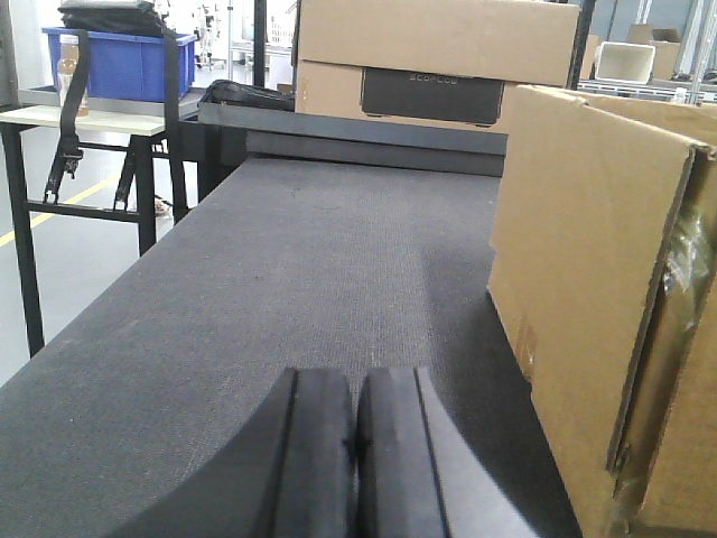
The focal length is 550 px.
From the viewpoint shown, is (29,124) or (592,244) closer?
(592,244)

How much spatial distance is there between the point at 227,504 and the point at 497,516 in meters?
0.032

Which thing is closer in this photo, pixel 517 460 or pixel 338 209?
pixel 517 460

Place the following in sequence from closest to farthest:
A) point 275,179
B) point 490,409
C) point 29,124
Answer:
1. point 490,409
2. point 275,179
3. point 29,124

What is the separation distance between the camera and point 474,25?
91.4 cm

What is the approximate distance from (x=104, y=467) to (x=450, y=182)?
0.741m

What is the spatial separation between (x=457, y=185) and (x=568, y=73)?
0.277m

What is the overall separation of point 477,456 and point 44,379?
0.911 feet

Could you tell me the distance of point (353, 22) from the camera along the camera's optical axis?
914 millimetres

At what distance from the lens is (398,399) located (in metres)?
0.091

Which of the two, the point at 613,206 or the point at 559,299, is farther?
the point at 559,299

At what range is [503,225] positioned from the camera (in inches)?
18.86

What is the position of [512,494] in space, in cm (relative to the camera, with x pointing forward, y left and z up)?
(29.7, -8.9, -13.3)

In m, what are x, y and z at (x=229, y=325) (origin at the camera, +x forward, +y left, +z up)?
(0.440, 0.093, -0.065)

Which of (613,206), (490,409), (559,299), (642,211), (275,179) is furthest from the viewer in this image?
(275,179)

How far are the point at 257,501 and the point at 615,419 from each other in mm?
211

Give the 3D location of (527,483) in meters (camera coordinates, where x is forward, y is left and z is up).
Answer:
(0.305, -0.099, -0.131)

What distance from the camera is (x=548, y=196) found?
0.354 m

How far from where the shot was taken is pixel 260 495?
69 mm

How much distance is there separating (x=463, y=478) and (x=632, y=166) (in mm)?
205

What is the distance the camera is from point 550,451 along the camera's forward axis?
1.080ft

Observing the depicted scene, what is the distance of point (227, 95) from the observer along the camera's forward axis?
137.1cm

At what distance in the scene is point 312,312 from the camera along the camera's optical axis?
469mm
